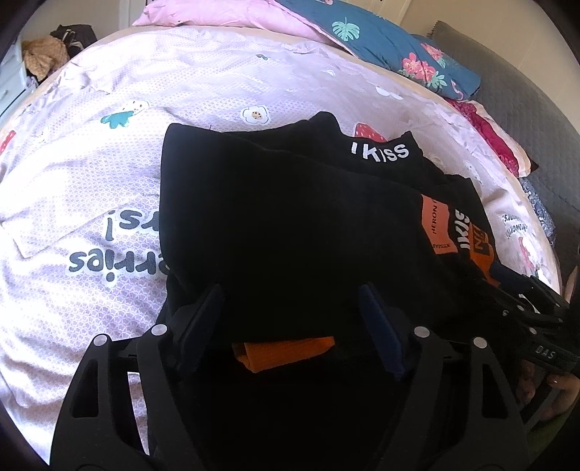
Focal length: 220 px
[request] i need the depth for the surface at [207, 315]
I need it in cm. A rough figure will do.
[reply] ~9 cm
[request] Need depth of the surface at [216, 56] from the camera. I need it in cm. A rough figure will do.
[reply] ~29 cm
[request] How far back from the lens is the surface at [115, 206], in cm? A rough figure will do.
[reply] ~13 cm
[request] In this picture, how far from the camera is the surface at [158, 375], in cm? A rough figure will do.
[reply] ~5 cm
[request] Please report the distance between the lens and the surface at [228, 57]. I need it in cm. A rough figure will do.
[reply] ~29 cm
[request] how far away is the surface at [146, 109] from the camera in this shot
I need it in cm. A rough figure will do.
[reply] ~17 cm
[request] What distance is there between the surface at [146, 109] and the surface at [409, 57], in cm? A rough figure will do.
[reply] ~103 cm
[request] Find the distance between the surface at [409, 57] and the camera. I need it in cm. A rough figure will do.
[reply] ~64 cm
